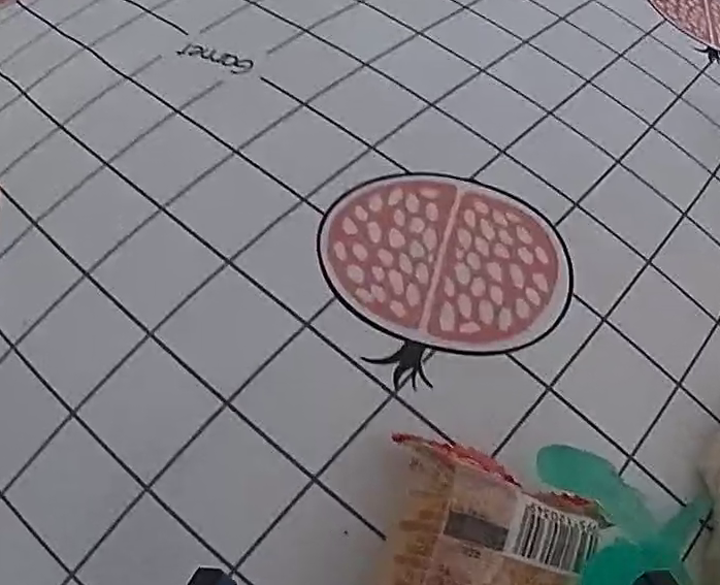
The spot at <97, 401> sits 15 cm from the camera.
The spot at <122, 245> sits 18 cm from the camera.
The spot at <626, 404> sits 16 cm from the camera.
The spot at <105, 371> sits 16 cm from the camera.
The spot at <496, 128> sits 21 cm from the camera.
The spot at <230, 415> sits 15 cm from the camera.
